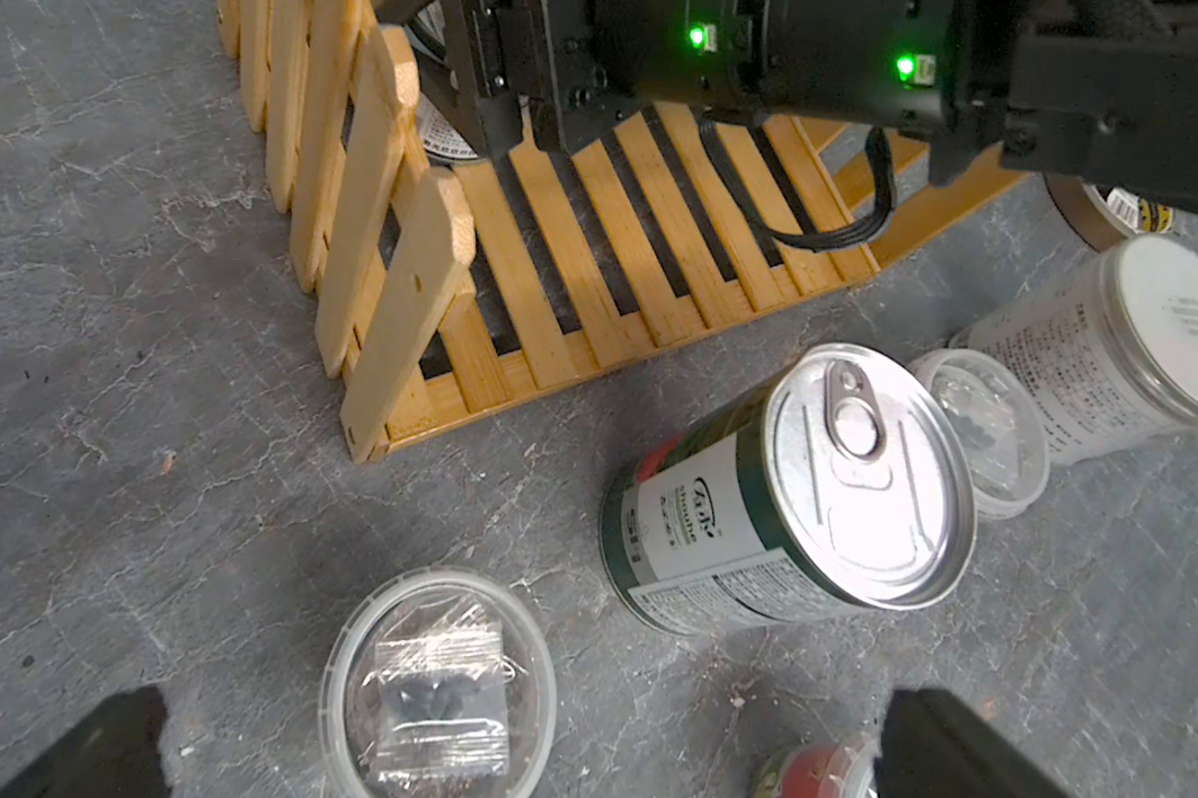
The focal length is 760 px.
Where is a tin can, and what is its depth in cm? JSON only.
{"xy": [808, 510], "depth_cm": 21.5}
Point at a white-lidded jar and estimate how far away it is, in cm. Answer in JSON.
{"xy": [1130, 349], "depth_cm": 32.8}
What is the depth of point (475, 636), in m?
0.226
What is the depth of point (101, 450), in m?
0.269
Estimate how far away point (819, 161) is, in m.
0.416
